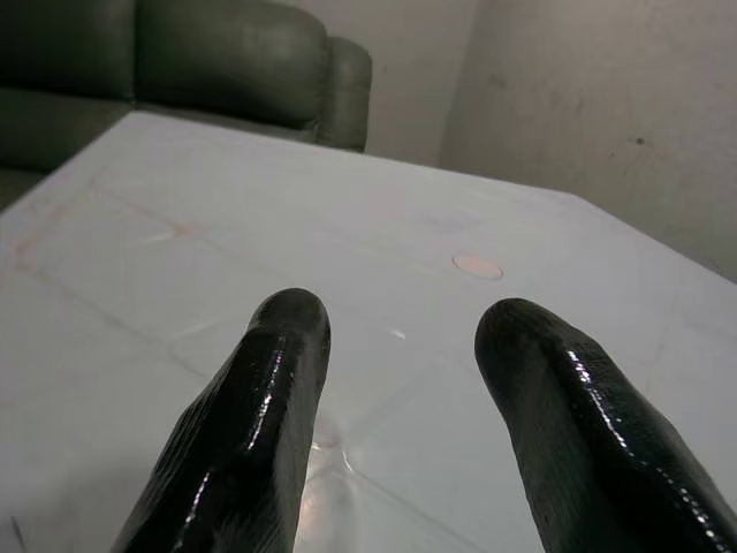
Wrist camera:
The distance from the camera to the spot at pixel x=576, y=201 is 81.1 centimetres.
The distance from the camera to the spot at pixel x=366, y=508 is 18.4 centimetres.
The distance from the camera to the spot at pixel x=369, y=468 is 20.2 centimetres.
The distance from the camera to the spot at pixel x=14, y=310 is 24.2 centimetres.
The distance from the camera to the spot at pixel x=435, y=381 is 26.6 centimetres.
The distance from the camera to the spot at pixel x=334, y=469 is 19.8 centimetres.
